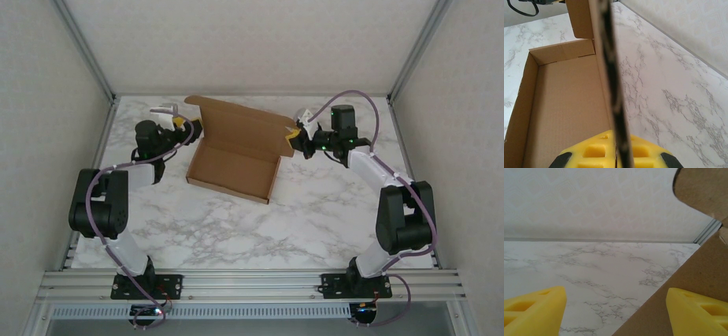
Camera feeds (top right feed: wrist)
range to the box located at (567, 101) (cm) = 30.4
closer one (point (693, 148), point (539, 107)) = point (693, 148)
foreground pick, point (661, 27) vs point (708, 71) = point (708, 71)
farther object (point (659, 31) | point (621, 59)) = point (659, 31)
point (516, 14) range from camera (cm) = 58.0
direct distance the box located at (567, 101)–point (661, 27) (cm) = 45.5
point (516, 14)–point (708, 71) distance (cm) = 75.5
